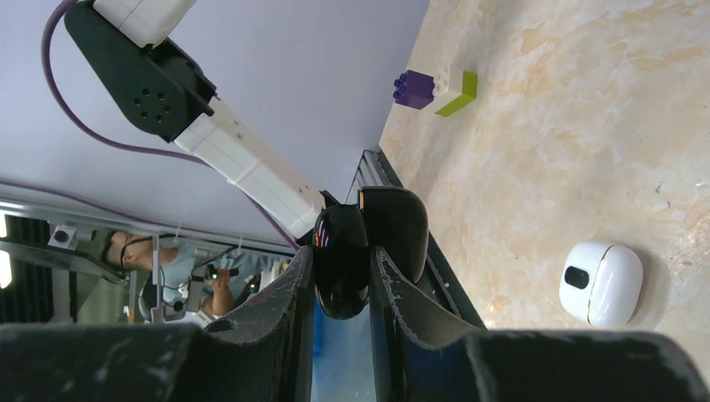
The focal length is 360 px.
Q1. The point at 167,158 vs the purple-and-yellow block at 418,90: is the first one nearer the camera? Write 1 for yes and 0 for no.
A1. 0

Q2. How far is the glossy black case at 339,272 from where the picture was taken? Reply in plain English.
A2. Seen from the camera, the glossy black case at 339,272 lies at a depth of 13.4 centimetres.

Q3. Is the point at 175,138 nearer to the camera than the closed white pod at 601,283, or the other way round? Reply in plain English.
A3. Out of the closed white pod at 601,283 and the point at 175,138, closest to the camera is the closed white pod at 601,283.

